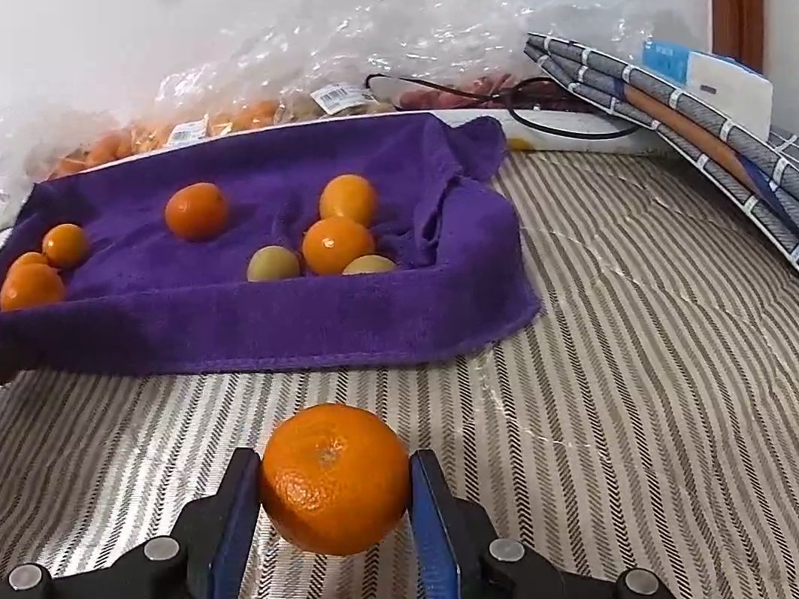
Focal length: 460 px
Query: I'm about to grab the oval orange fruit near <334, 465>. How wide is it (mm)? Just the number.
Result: 37
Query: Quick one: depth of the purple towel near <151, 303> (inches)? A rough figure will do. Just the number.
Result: 7
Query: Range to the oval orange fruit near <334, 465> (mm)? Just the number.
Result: 105
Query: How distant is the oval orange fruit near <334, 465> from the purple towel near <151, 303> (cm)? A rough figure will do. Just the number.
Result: 12
